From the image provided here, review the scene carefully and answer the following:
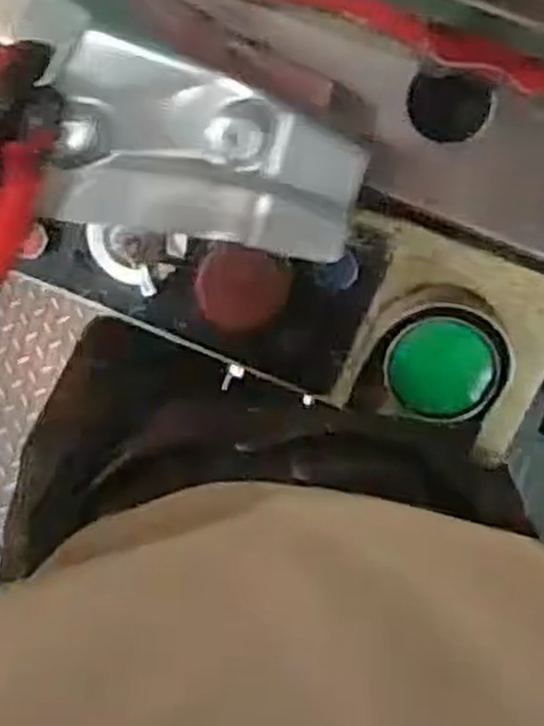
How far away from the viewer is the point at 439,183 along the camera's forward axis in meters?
0.531

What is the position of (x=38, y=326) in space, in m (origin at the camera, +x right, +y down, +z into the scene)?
(-0.366, -0.057, 1.322)

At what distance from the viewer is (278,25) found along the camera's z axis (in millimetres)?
522

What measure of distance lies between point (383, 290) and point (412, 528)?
0.978 feet

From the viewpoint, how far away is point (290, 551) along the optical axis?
266 mm

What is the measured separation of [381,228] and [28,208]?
0.809 feet

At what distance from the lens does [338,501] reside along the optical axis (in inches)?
11.45

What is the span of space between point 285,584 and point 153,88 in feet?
0.865

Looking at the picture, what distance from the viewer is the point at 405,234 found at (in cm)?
54.4

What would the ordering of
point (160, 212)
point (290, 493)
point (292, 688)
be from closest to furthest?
point (292, 688), point (290, 493), point (160, 212)

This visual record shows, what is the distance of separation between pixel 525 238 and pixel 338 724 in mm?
380

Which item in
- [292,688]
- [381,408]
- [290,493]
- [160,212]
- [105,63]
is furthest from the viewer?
[381,408]

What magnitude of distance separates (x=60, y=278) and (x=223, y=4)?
0.210 m

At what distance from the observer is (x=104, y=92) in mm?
406

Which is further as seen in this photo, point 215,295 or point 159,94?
point 215,295

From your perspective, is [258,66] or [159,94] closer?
[159,94]

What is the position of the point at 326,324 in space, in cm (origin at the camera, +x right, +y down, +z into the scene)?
(3.6, -2.6, 57.9)

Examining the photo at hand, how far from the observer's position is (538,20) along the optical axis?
39.7cm

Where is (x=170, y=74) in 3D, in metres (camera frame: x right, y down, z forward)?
(-0.050, -0.143, 0.415)

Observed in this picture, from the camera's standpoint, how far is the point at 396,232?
544 millimetres

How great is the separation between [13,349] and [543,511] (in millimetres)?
849

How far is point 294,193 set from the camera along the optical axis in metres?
0.462

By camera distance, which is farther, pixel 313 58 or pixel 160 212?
pixel 313 58
